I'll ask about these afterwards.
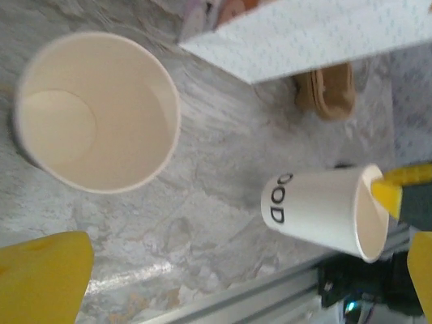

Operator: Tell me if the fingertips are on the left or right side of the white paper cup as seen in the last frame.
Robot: left
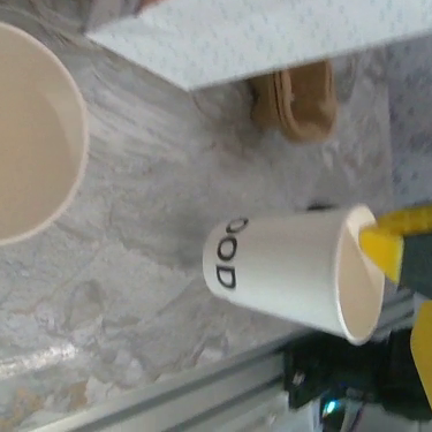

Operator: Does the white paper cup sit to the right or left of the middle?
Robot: right
